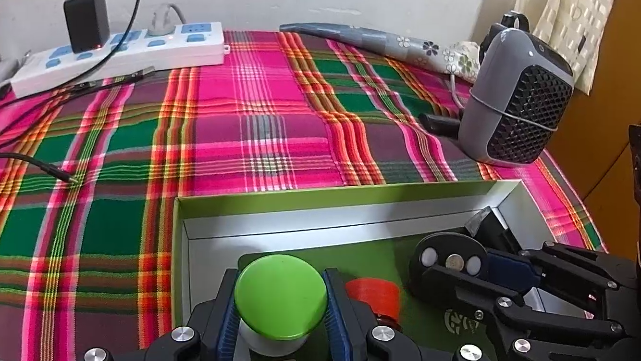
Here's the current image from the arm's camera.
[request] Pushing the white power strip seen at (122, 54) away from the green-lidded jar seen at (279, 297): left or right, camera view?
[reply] left
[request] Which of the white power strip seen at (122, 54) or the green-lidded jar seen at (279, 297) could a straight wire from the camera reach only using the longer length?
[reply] the white power strip
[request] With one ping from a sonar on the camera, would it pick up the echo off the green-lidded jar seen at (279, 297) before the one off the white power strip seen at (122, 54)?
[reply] yes
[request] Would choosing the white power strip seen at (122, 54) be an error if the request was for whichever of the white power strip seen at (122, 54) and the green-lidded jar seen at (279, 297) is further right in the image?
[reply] yes
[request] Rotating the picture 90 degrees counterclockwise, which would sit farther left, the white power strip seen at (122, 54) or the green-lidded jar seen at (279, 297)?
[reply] the white power strip
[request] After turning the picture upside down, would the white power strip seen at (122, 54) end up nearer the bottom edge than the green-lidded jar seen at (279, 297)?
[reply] yes
